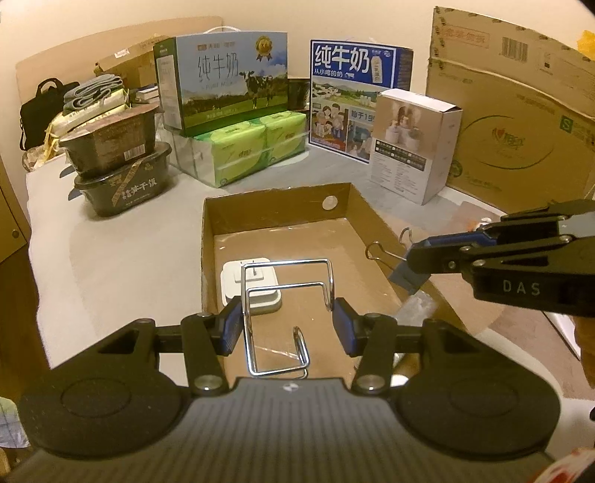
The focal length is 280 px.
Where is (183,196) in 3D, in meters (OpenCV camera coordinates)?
(-0.204, -0.075, 0.499)

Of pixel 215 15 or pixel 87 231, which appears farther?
pixel 215 15

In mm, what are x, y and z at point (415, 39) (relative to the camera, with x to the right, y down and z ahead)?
(517, -806, 844)

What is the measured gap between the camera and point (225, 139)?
47.4 cm

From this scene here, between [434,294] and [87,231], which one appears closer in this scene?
[434,294]

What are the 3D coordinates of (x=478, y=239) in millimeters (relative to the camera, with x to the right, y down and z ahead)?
(132, 3, 161)

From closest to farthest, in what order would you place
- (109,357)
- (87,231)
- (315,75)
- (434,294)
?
(109,357)
(434,294)
(87,231)
(315,75)

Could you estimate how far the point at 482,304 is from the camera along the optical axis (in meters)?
0.294

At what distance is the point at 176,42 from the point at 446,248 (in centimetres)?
49.8

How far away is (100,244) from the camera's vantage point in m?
0.384

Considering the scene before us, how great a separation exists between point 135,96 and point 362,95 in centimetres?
99.9

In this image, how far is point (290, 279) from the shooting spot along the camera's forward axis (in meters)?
0.335

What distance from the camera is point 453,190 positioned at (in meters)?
0.528

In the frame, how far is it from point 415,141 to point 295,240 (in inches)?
10.80

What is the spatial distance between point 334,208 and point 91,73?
4.676 ft

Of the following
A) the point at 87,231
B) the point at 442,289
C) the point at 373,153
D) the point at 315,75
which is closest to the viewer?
the point at 442,289

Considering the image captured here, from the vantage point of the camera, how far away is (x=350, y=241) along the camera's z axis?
39.0 cm

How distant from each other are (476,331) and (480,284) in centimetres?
21.7

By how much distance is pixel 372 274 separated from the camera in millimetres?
341

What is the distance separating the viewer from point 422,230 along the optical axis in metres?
0.418

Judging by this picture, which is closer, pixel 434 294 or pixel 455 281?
pixel 434 294

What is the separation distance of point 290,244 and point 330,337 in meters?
0.153

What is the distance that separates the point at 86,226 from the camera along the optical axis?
42.3cm
